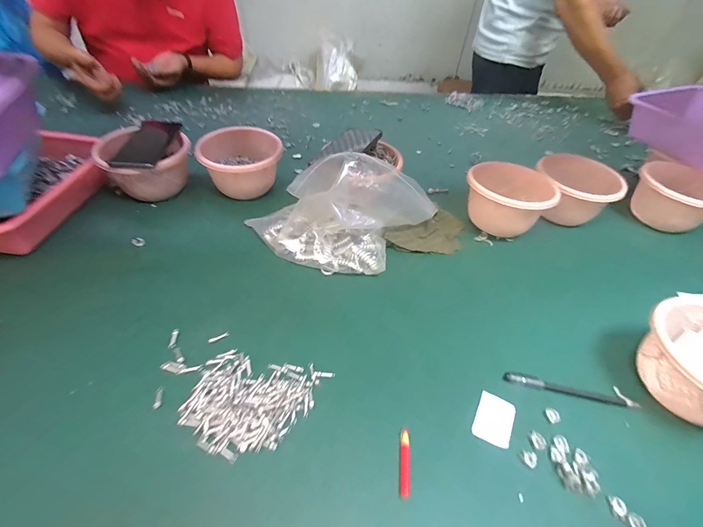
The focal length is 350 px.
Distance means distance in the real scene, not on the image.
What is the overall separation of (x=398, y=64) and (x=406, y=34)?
13.8cm

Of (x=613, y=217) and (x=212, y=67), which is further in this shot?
(x=212, y=67)

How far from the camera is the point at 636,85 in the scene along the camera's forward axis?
932mm

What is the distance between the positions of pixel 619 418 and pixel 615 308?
177 mm

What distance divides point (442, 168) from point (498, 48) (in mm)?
646

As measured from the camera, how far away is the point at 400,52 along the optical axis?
1.83m

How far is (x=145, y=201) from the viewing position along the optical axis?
0.62 m

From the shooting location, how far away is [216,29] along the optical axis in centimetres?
107.1

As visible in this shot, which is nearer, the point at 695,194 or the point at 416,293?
the point at 416,293

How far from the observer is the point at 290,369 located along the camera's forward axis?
16.65 inches

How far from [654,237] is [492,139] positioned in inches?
16.47

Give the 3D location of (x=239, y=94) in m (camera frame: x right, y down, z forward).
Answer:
(-0.321, -0.482, 0.998)

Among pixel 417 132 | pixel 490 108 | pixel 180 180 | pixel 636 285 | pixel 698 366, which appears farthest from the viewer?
pixel 490 108

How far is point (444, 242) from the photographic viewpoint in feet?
1.96

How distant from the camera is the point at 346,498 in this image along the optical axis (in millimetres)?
449

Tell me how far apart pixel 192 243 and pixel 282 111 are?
1.743ft

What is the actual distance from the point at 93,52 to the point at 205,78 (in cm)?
30.4

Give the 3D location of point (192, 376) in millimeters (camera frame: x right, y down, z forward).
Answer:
(-187, 134, 413)

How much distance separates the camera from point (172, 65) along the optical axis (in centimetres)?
95.6

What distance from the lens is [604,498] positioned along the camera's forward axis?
1.133 feet

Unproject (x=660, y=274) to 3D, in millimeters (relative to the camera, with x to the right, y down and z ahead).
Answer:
(526, 19, 596)

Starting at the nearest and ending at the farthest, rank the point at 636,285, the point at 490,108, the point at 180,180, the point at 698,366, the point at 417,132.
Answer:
the point at 698,366, the point at 636,285, the point at 180,180, the point at 417,132, the point at 490,108

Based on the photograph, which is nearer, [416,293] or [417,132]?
[416,293]
